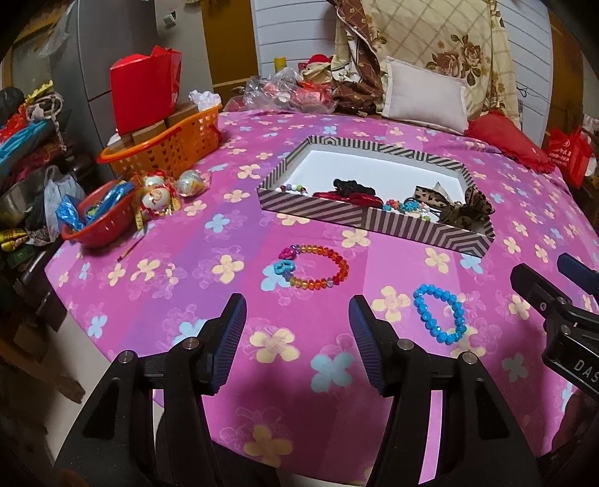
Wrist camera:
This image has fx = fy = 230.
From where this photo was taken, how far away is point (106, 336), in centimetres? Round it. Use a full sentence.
The range from the camera to point (106, 336) is 19 centimetres.
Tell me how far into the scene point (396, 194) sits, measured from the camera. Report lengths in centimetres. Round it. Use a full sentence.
Along the camera's viewing axis, point (396, 194) is 33 centimetres out.
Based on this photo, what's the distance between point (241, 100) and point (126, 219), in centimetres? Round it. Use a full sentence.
The distance of point (241, 100) from point (126, 219) is about 87 centimetres.
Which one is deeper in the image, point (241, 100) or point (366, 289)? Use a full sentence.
Comparing point (241, 100) and point (366, 289), the more distant object is point (241, 100).
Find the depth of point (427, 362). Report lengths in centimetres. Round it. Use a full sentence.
Along the camera's viewing axis, point (427, 362) is 6 centimetres out.
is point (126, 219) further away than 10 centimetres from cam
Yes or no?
Yes
